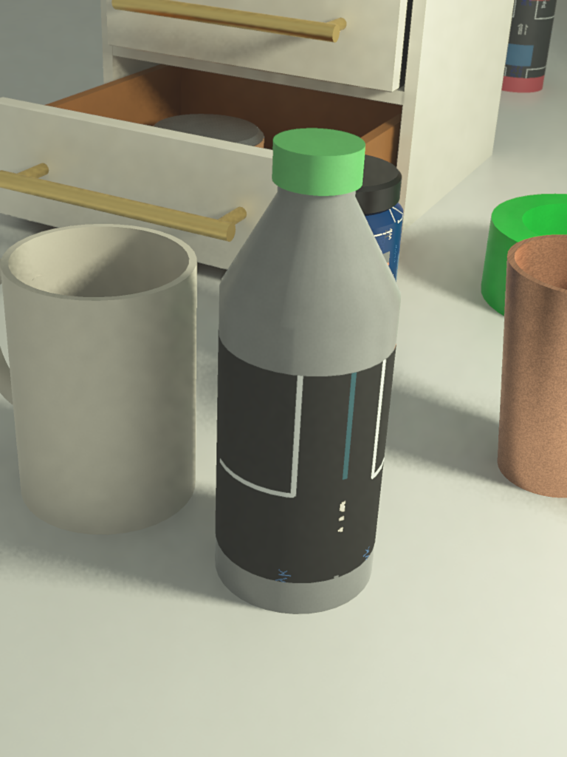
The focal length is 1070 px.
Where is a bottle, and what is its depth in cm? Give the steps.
Position in the image: (304, 386)
Edge pixels: (301, 614), (314, 128)
Size in the image = sqrt((314 - 301)^2 + (614 - 128)^2) = 486 px
Real size ≈ 17.8 cm
Distance from the camera = focal length * real size / size in the image = 1070 * 17.8 / 486 = 39.2 cm
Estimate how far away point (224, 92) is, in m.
0.854
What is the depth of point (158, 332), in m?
0.408
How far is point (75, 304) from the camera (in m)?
0.391
